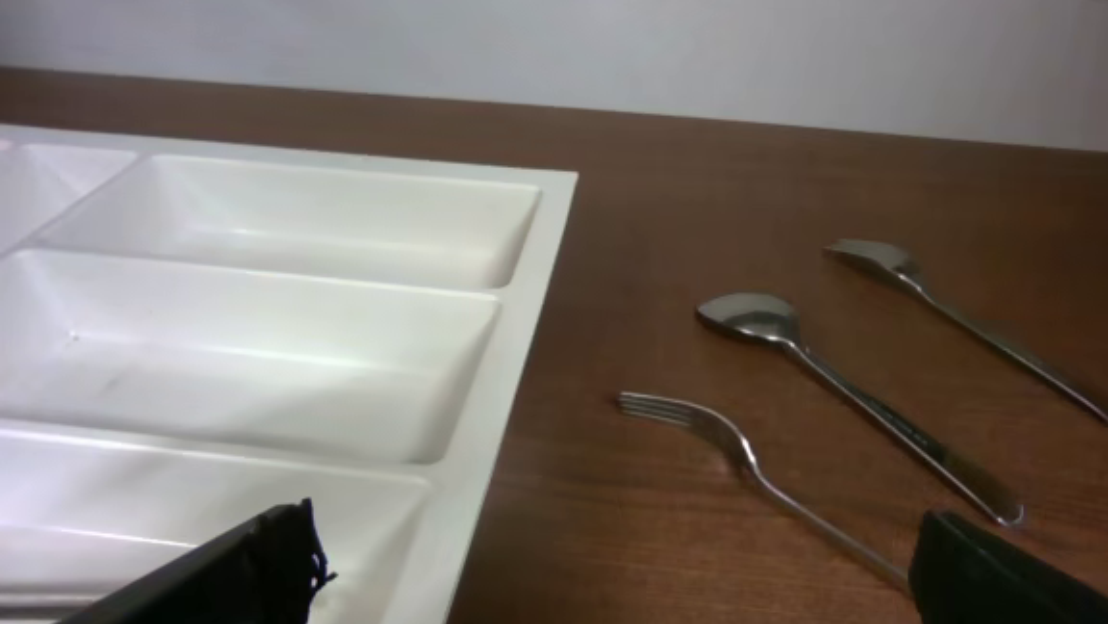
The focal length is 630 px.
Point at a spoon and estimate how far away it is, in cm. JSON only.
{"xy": [751, 314], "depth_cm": 35.4}
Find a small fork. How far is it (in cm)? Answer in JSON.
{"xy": [706, 424], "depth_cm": 30.4}
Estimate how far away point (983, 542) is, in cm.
7.9
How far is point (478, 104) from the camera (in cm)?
59.2
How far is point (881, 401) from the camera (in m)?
0.32
